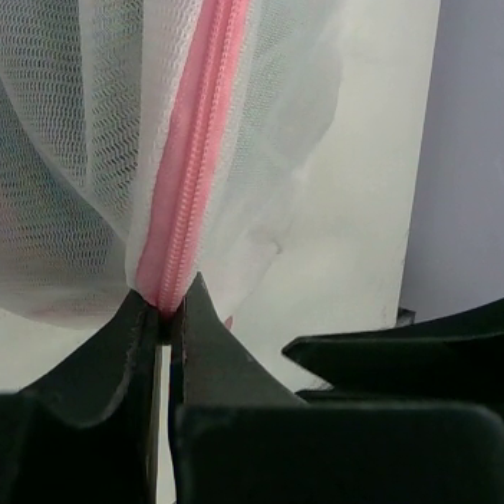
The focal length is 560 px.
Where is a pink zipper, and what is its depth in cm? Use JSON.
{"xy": [184, 178], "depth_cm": 11.7}
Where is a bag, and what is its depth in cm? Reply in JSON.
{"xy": [118, 65], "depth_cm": 13.2}
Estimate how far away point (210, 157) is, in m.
0.118
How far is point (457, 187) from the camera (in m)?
0.713
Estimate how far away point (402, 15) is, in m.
0.573
